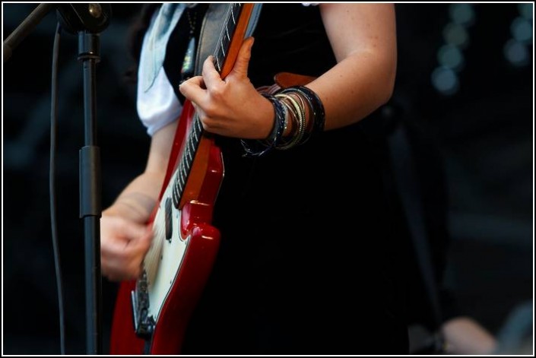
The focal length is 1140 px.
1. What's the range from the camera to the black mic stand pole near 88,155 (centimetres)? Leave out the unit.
136
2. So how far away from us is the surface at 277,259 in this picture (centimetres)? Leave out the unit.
142
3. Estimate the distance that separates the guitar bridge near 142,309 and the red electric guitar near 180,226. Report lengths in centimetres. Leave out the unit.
18
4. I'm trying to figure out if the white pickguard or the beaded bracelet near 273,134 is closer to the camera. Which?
beaded bracelet
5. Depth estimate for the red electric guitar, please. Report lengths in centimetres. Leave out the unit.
146
